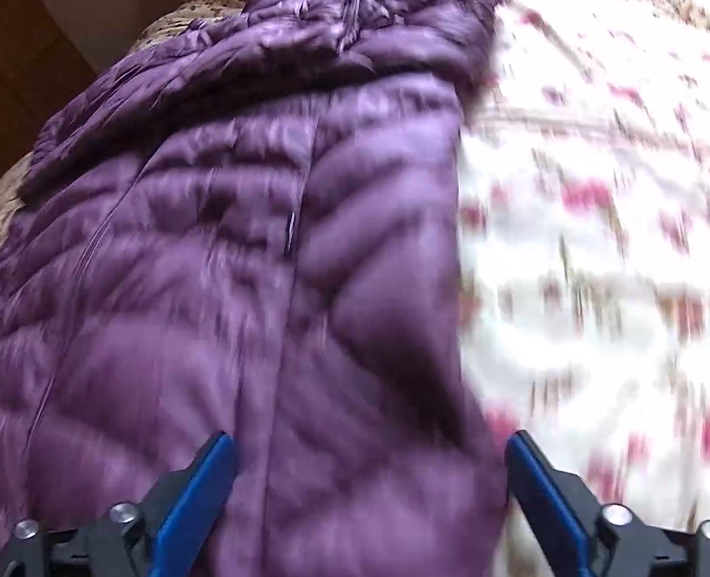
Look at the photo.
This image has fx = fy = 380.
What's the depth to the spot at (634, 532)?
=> 5.4 centimetres
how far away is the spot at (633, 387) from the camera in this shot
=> 10.5 centimetres
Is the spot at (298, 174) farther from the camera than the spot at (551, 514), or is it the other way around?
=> the spot at (298, 174)
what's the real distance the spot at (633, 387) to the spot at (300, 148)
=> 17.4 centimetres
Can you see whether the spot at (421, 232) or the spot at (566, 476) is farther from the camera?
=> the spot at (421, 232)
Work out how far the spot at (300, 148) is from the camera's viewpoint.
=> 17.8 centimetres
